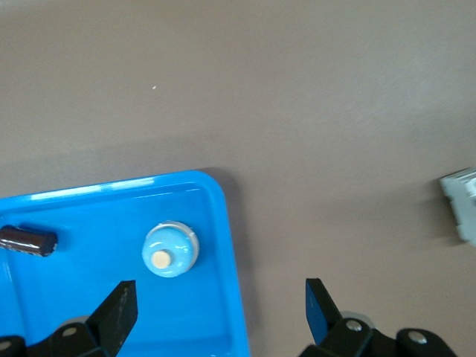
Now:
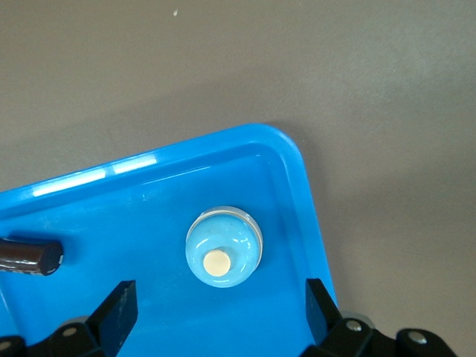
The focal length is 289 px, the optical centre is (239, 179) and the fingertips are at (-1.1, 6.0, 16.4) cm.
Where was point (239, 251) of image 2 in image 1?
[177, 253]
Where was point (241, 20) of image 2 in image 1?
[196, 98]
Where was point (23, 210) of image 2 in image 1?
[32, 208]
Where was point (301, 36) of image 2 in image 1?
[236, 114]
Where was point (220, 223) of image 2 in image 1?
[167, 233]
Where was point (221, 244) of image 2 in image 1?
[165, 247]
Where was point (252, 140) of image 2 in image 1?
[193, 181]
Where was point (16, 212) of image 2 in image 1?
[27, 209]
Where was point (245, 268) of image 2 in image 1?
[182, 265]
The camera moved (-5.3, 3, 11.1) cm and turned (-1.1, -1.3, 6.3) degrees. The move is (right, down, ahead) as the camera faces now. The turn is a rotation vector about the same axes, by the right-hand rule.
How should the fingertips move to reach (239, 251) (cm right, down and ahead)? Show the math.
Match in image 1: (177, 253)
Lens distortion: small
With the camera's turn undone = (177, 253) rotated by (1.1, 1.3, -6.3) degrees = (192, 253)
Shift in x = 192 − 239 = -47 px
Pixels from centre = 192 − 239 = -47 px
Depth = (focal length × move right − pixels from centre × move ahead) ÷ shift = (289 × (-5.3) − (-47) × 11.1) ÷ (-47) = (-1531.7 − (-521.7)) ÷ (-47) = -1010 ÷ (-47) = 21.5 cm
Right of the camera = (x − centre x) × depth ÷ focal length = (239 − 239) × 21.5 ÷ 289 = 0.0 cm
Down from the camera = (y − centre y) × depth ÷ focal length = (251 − 179) × 21.5 ÷ 289 = 5.4 cm
Offset = (right, down, depth) − fingertips = (0.0, 5.4, 21.5) − (-1.1, 6.0, 16.4) = (1.1, -0.6, 5.1) cm
Would closing now pinch that exact spot? no
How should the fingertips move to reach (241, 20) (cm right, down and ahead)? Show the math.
Match in image 1: (196, 98)
Lens distortion: small
With the camera's turn undone = (196, 98) rotated by (1.1, 1.3, -6.3) degrees = (194, 97)
Shift in y = 97 − 20 = 77 px
Pixels from centre = 97 − 179 = -82 px
Depth = (focal length × move down − pixels from centre × move ahead) ÷ shift = (289 × 3 − (-82) × 11.1) ÷ 77 = (867 − (-910.2)) ÷ 77 = 1777.2 ÷ 77 = 23.1 cm
Right of the camera ≈ 0.1 cm
Down from the camera ≈ -12.9 cm
Offset = (right, down, depth) − fingertips = (0.1, -12.9, 23.1) − (-1.1, 6.0, 16.4) = (1.2, -18.9, 6.7) cm
Would closing now pinch that exact spot? no
